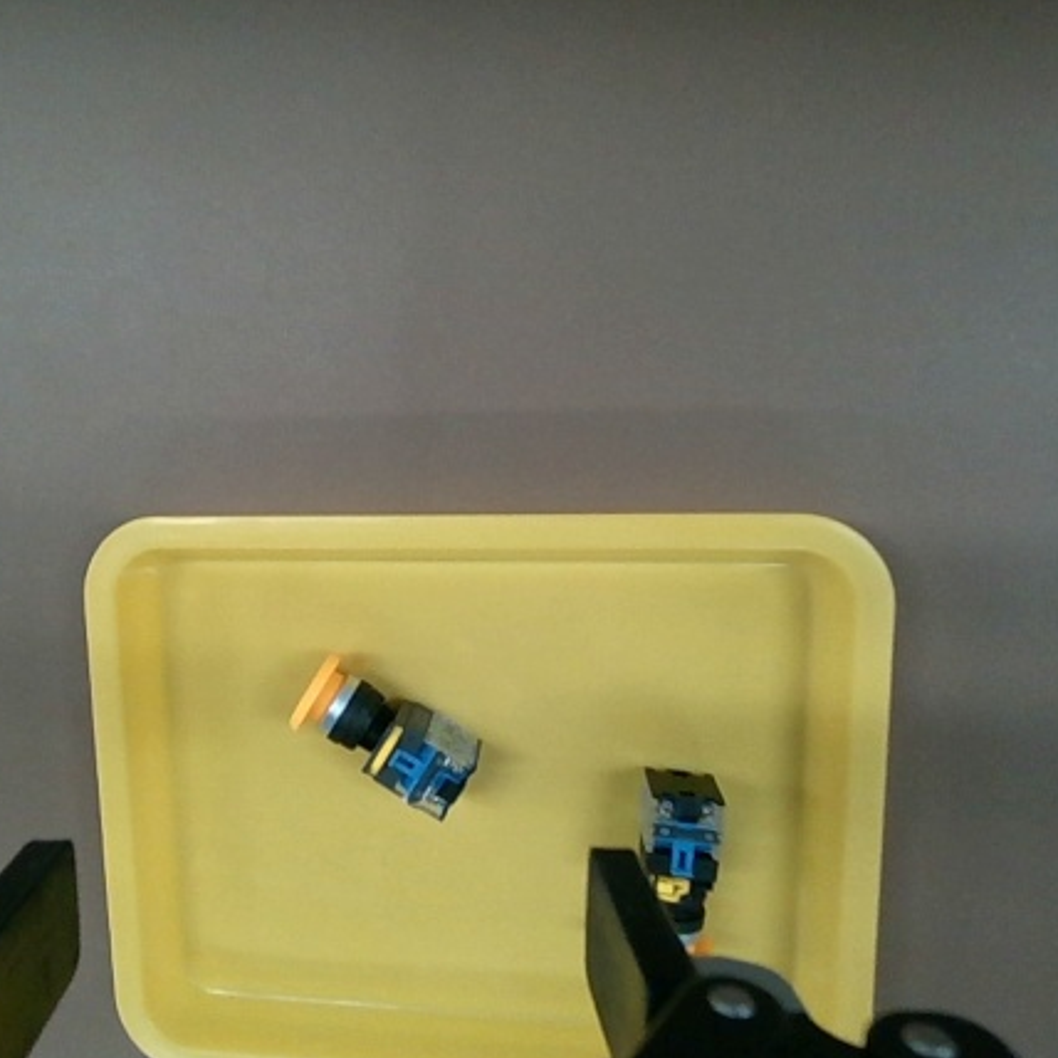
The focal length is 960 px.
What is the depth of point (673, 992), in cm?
11.2
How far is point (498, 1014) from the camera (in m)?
0.44
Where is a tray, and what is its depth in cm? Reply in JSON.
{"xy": [317, 935], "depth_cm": 45.2}
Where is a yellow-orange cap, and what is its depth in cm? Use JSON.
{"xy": [325, 688], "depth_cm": 40.2}
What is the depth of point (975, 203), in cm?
36.6
